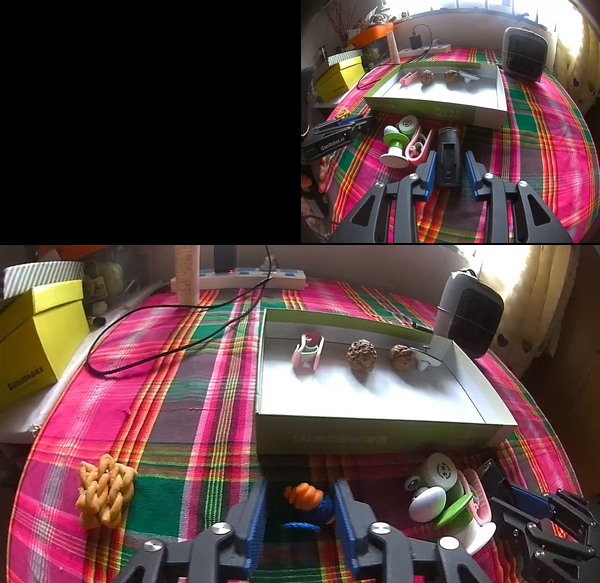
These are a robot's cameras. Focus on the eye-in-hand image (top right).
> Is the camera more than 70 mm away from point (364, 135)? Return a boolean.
True
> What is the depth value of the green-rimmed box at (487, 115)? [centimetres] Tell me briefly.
In this image, the depth of the green-rimmed box at (487, 115) is roughly 13.3 cm.
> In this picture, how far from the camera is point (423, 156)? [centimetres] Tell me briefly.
In this image, the depth of point (423, 156) is roughly 11.8 cm.
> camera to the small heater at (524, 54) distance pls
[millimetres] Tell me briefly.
Measured from the camera, the small heater at (524, 54) is 187 mm away.
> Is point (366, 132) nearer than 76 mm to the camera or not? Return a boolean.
False
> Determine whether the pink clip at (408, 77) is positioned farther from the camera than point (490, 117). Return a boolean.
True
